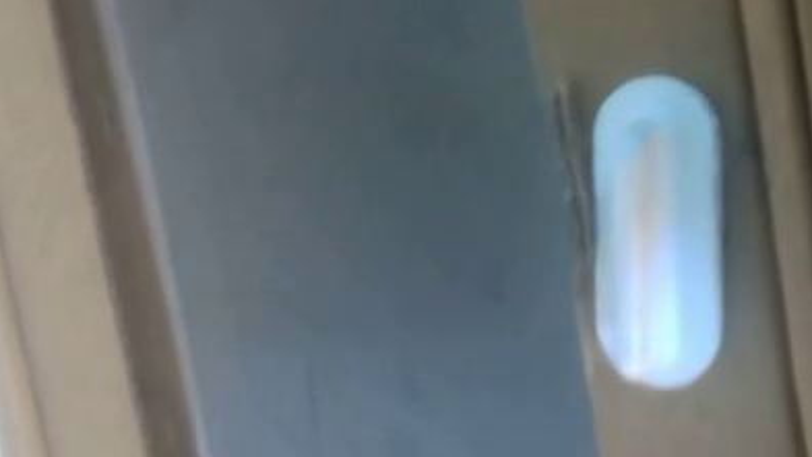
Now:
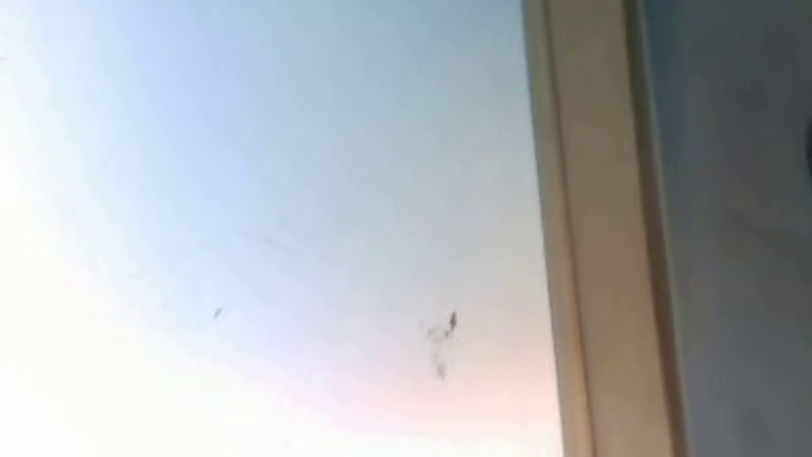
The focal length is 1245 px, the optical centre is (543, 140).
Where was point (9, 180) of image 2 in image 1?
out of view
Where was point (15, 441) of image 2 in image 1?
out of view
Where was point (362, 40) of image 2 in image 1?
out of view
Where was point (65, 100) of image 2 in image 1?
out of view
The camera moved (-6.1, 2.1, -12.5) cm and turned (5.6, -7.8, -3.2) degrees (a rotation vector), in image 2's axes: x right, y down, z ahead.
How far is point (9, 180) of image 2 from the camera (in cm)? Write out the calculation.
In image 1: out of view, so can't triangulate
Estimated depth ≈ 22.1 cm
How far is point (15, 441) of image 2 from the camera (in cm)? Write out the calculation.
In image 1: out of view, so can't triangulate
Estimated depth ≈ 21.7 cm
